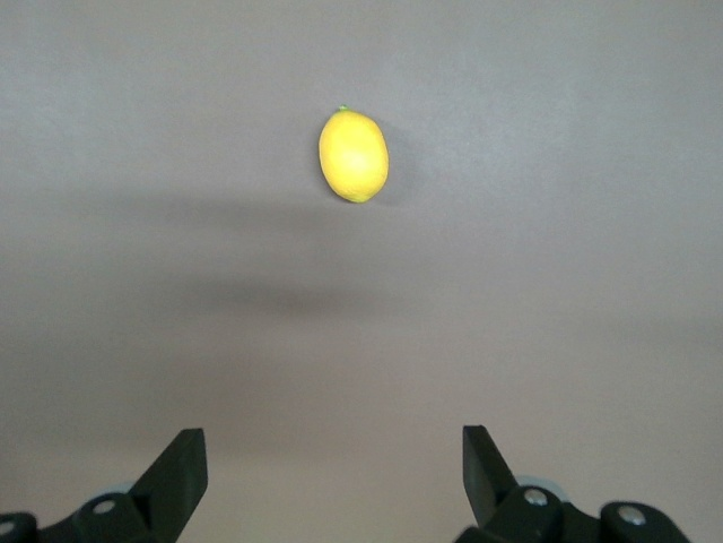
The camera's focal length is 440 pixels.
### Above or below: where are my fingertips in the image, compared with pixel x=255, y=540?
In the image, the fingertips are above pixel x=255, y=540.

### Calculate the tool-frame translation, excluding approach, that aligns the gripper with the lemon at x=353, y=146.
You'd move 0.3 centimetres right and 14.5 centimetres up.

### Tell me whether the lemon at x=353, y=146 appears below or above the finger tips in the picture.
In the picture, the lemon at x=353, y=146 is above the finger tips.

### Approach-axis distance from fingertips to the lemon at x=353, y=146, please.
That'd be 24.0 centimetres.

